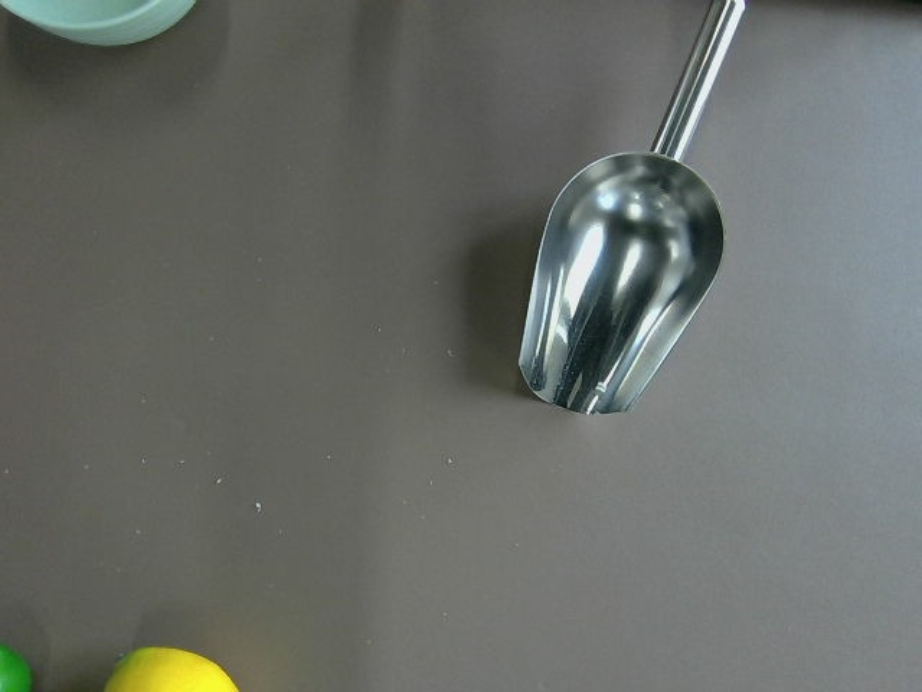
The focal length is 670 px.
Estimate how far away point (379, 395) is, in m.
0.40
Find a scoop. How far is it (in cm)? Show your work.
Pixel: (631, 244)
Endpoints: (569, 182), (722, 222)
Apparent span = sqrt((722 - 569)^2 + (222 - 182)^2) = 158 px
Actual span: about 8.6 cm
Distance = focal length * actual span / apparent span = 670 * 8.6 / 158 = 36.5 cm
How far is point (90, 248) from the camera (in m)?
0.40
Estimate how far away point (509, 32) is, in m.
0.41
